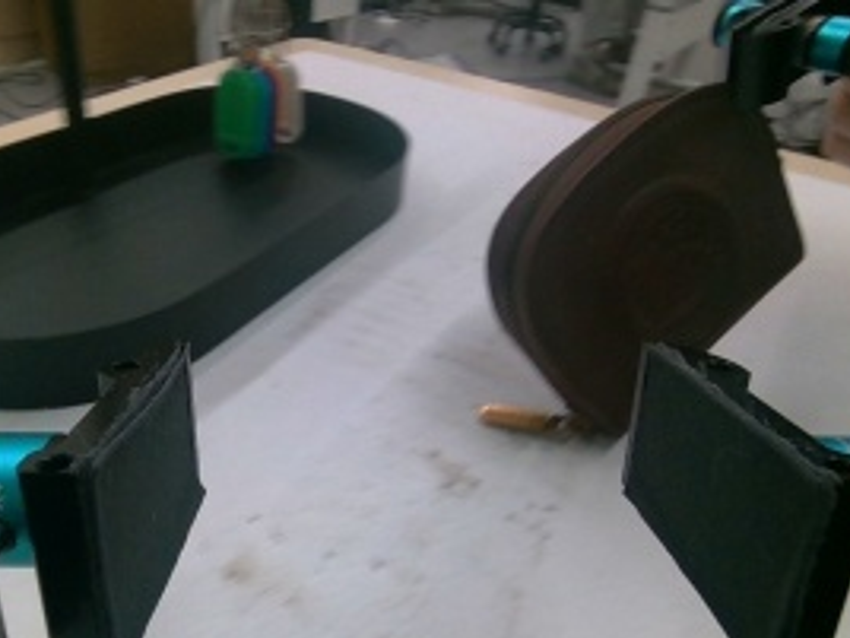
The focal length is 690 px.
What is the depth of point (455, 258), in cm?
34.0
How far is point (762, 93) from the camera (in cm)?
21.2
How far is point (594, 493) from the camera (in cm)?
22.4
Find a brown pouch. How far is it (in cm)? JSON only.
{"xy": [648, 233], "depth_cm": 22.1}
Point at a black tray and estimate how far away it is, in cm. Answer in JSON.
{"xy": [96, 245], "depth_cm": 32.0}
